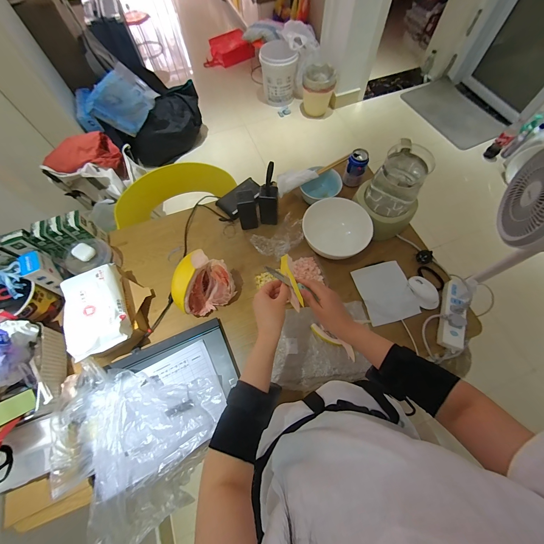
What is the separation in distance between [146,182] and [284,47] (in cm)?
176.4

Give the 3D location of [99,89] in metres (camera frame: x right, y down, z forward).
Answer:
(-1.026, -1.086, 1.483)

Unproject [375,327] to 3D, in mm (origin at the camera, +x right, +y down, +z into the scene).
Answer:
(283, 152, 681)

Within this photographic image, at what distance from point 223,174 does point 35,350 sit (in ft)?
2.47

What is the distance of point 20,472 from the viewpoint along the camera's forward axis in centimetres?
52.0

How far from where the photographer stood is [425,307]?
68.7cm

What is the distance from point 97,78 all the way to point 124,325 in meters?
1.84

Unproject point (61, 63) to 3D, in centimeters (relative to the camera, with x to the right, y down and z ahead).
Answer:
(-126.1, -124.6, 149.4)

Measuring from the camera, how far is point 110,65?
1.54m

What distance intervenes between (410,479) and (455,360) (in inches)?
46.23

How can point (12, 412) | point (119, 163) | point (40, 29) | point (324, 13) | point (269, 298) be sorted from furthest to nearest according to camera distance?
point (324, 13), point (40, 29), point (119, 163), point (12, 412), point (269, 298)

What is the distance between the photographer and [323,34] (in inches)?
75.76

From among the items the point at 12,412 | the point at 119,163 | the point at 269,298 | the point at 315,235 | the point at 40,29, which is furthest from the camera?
the point at 40,29

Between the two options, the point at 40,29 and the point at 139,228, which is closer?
the point at 139,228

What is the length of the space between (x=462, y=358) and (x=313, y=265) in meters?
0.87

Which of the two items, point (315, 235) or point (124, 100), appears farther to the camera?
point (124, 100)

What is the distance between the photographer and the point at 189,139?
194.2cm

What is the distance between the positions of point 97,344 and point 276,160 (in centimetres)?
186.6

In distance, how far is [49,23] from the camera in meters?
1.35

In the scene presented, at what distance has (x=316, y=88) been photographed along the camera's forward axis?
1.94m

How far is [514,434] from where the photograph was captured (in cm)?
27.6

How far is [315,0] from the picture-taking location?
187.0 centimetres

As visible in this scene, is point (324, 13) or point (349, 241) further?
point (324, 13)
